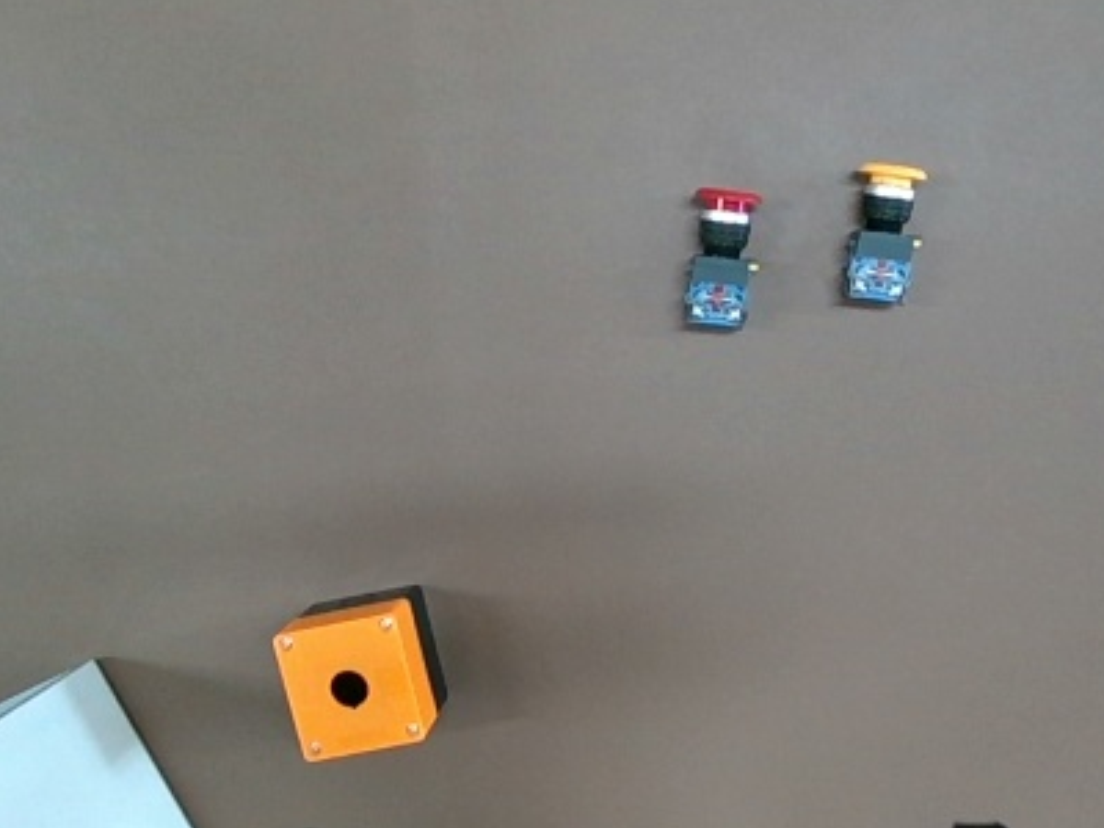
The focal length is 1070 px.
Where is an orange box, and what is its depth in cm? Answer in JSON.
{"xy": [360, 666], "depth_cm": 60.0}
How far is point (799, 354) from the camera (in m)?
0.64
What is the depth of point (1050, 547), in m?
0.66
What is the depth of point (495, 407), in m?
0.64
